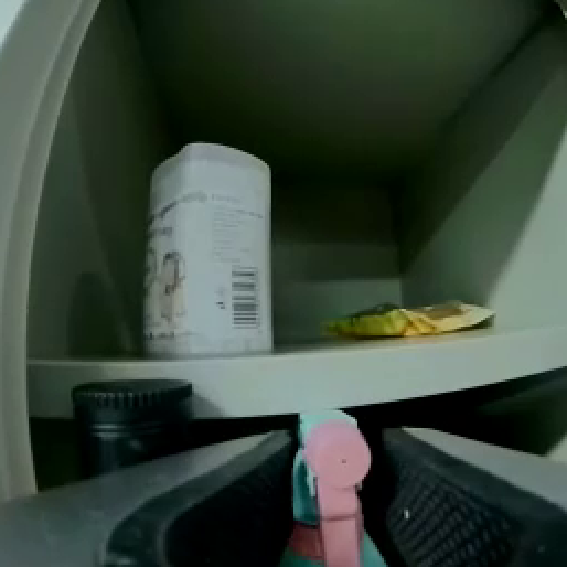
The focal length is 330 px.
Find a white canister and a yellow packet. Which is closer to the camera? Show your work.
White canister: pixel (208, 250), depth ≈ 11.5 cm
Yellow packet: pixel (409, 323), depth ≈ 28.0 cm
Comparison: 11.5 < 28.0
Answer: white canister
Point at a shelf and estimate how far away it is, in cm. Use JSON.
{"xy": [351, 367], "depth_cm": 11.4}
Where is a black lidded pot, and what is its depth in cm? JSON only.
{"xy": [129, 420], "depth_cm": 7.2}
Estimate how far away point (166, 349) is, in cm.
11.2
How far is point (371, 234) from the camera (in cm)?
51.9
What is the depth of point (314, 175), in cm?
49.0
